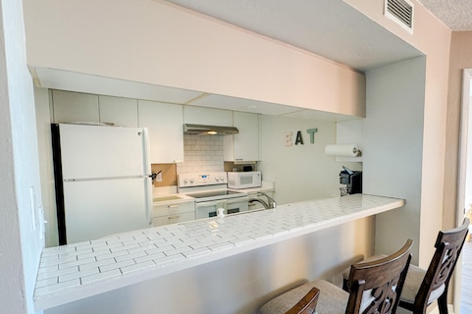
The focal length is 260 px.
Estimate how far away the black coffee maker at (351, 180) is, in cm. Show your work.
Endpoints: (342, 166), (342, 195)
Real span ≈ 26.6 cm
Apparent span = 195 − 166 = 29 px
Depth = focal length × real span ÷ apparent span = 260 × 26.6 ÷ 29 = 238.5 cm
